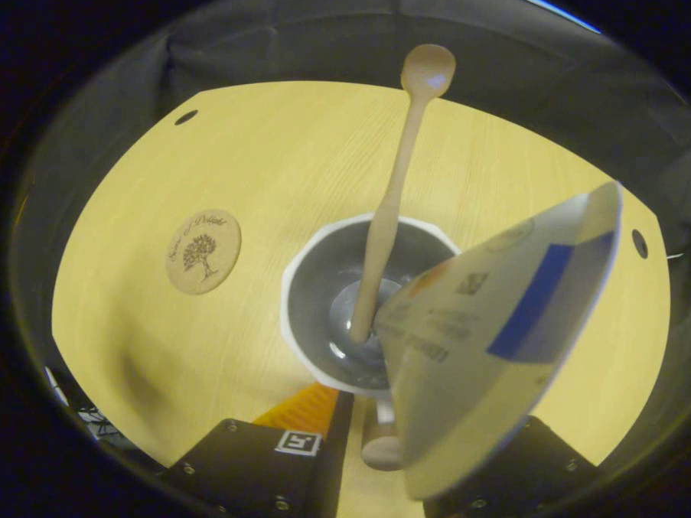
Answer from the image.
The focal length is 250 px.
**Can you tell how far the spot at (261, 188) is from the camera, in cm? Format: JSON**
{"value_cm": 23.2}

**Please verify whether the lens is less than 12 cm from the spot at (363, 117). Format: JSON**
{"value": false}

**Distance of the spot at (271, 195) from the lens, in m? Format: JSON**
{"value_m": 0.227}

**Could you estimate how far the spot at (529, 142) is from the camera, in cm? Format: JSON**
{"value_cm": 23.6}

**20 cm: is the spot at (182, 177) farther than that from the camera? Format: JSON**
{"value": true}

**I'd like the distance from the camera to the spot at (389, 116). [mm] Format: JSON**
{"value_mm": 265}

